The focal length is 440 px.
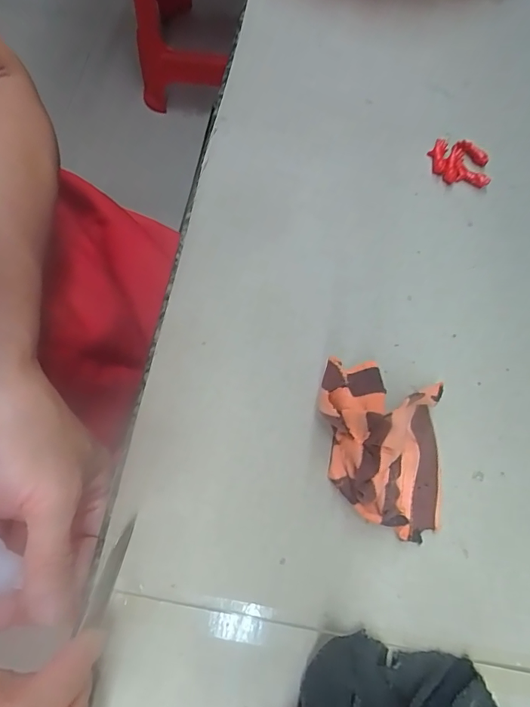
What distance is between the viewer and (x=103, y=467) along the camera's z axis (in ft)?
0.753

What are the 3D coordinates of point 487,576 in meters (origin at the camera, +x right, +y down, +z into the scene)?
(0.104, 0.105, 0.205)

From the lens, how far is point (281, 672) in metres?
0.192

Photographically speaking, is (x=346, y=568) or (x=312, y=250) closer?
(x=346, y=568)

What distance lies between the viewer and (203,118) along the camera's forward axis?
111.3 centimetres

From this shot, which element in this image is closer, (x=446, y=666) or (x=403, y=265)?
(x=446, y=666)

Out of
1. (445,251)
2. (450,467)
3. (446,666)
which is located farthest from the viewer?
(445,251)

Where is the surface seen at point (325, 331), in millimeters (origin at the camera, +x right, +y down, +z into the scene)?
(33, -12, 243)

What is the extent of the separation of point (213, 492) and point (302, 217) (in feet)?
0.561

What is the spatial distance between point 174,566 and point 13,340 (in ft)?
0.424

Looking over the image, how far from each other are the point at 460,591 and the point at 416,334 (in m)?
0.126

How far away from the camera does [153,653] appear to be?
0.638 ft

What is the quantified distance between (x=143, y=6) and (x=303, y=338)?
1.139m

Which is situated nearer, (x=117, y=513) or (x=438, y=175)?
(x=117, y=513)

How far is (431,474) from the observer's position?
21.7 cm

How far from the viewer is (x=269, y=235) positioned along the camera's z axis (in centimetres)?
26.7

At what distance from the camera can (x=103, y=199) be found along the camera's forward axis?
368 millimetres

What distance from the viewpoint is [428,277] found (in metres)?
0.253

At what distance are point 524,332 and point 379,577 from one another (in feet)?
0.498

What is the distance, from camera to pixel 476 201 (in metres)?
0.267

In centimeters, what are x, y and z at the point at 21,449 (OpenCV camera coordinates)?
(-10.2, 4.0, 18.4)

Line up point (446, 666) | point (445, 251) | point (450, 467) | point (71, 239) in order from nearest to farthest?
point (446, 666) → point (450, 467) → point (445, 251) → point (71, 239)

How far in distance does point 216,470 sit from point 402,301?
137mm
